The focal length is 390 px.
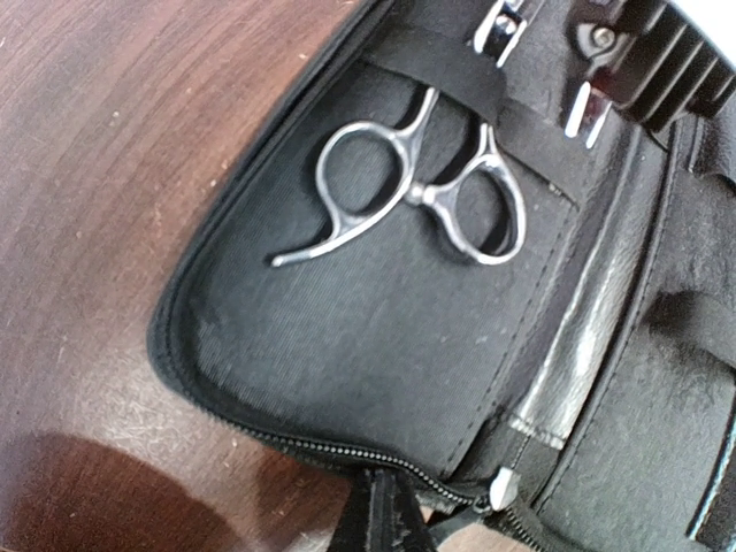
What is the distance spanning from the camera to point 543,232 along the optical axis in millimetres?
104

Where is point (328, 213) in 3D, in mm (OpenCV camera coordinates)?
(-12, -18, 94)

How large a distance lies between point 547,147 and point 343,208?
0.211 ft

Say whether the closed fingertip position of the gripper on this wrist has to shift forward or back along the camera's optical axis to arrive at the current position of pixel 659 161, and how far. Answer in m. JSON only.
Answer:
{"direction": "forward", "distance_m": 0.017}

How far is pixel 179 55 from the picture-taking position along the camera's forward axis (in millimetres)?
89

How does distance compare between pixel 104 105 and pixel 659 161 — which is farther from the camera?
pixel 659 161

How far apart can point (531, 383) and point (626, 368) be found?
0.033 meters

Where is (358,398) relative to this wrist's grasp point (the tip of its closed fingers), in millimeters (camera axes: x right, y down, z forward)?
(-6, -25, 3)

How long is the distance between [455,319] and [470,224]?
25mm

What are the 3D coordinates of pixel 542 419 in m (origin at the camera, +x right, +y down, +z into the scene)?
(0.047, 0.037, 0.099)

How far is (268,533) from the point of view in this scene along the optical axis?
95mm

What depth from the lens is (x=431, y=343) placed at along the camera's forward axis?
0.099m

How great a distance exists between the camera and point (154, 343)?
0.088m

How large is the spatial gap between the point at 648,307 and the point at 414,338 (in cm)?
7.7

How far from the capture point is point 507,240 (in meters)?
0.101

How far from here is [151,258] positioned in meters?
0.089

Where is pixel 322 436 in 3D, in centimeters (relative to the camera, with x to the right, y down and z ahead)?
(-1.4, 3.8, 9.4)

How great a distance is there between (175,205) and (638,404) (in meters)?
0.145

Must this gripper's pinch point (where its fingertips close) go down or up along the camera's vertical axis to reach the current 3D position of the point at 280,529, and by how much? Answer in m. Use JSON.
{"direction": "down", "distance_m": 0.018}

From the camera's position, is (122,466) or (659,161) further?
(659,161)

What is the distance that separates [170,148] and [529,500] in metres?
0.142

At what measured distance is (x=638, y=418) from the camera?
96mm

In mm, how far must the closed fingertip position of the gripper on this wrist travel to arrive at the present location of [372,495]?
16

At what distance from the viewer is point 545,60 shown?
104 mm
